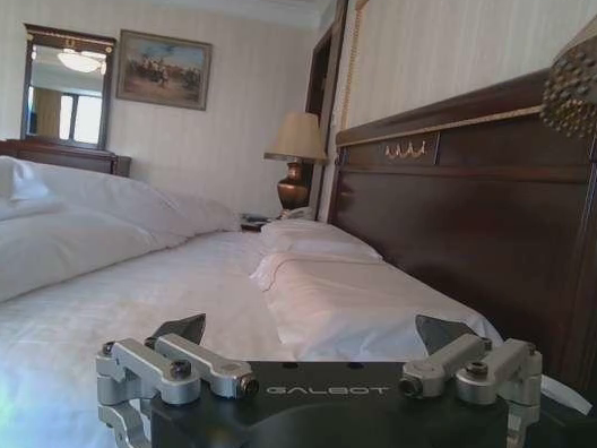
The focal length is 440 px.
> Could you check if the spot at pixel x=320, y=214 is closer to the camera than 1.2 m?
No.
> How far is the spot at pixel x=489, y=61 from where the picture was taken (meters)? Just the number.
1.18
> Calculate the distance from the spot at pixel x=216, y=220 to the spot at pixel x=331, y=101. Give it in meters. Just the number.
1.43
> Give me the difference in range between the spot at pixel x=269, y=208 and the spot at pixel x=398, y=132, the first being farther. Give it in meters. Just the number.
2.61
